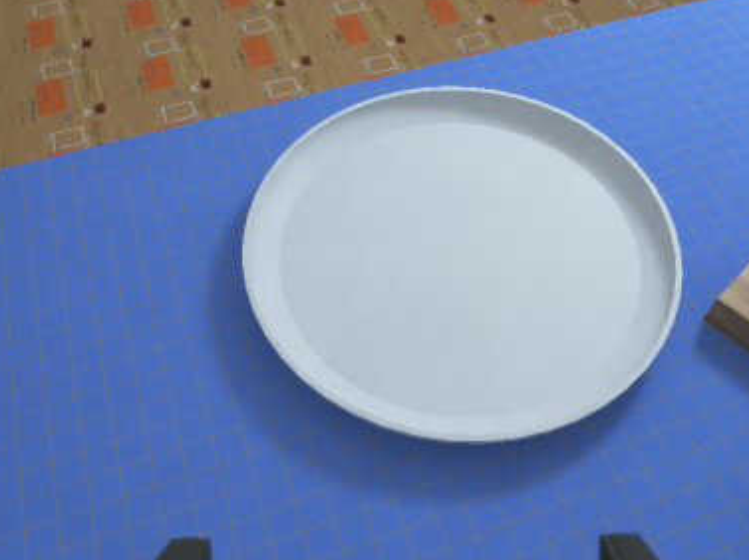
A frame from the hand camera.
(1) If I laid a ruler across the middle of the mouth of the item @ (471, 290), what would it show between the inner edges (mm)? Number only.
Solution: 272
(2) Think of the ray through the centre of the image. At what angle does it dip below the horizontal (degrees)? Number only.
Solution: 56
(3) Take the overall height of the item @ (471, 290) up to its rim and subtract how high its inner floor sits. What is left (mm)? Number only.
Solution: 17
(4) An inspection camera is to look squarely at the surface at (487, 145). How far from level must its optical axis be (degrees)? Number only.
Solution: 90
